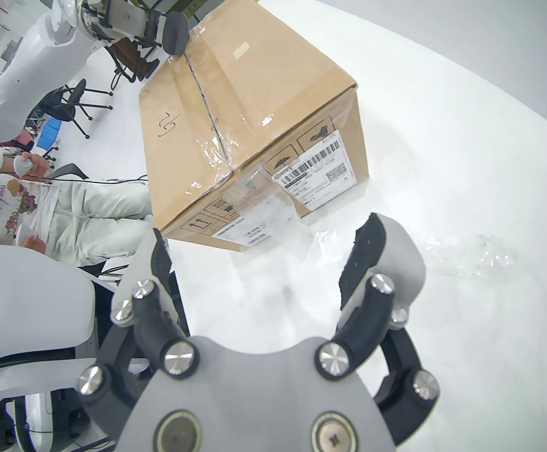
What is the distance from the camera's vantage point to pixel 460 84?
9.48 inches

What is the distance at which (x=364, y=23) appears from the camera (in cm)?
34.3

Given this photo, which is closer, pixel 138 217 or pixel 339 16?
pixel 339 16

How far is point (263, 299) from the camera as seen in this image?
12.50 inches

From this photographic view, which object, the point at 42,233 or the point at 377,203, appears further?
the point at 42,233

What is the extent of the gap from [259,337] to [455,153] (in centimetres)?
36.5

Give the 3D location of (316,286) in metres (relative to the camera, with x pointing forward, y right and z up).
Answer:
(0.281, 0.073, -0.092)

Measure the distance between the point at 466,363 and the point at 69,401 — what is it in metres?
2.04

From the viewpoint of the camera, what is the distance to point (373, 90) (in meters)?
0.30

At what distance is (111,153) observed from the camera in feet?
7.17

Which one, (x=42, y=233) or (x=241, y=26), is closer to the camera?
(x=241, y=26)

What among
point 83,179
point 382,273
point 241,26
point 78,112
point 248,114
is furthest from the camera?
point 78,112

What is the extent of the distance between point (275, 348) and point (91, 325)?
0.36 metres

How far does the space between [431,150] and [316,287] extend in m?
0.24

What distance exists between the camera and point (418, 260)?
0.244ft

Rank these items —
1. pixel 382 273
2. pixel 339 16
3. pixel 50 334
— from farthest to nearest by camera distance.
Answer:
pixel 339 16 → pixel 50 334 → pixel 382 273

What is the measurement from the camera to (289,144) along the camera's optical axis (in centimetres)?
17.5

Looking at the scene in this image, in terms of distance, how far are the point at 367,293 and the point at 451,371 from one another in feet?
0.76

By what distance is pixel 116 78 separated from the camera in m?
2.79

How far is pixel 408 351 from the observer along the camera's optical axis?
0.226ft

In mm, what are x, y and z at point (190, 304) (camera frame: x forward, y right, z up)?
(393, -141, -164)

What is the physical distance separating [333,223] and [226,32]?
0.30m

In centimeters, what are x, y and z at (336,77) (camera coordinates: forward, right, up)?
(15.5, 5.9, 11.5)
